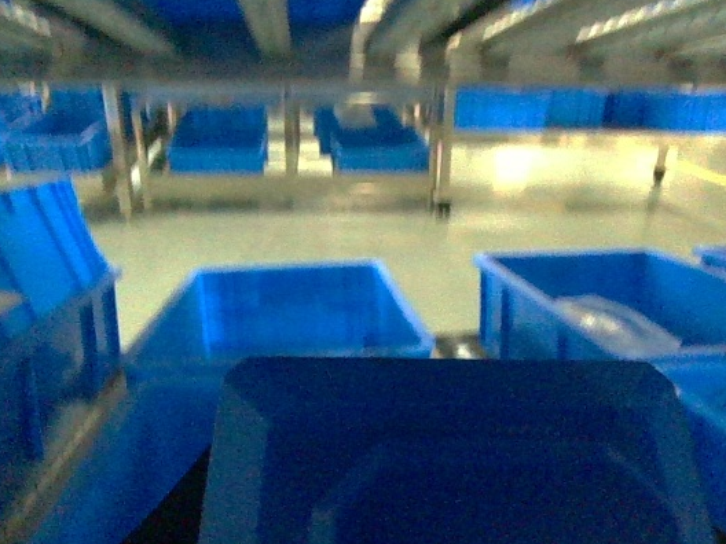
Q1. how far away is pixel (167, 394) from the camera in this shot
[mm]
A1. 506 mm.

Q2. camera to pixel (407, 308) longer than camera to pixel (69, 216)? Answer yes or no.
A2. No.

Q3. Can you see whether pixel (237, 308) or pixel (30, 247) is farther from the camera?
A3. Pixel (237, 308).

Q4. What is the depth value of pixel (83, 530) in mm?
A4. 346 mm.

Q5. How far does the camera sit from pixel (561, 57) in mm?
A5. 767 mm.

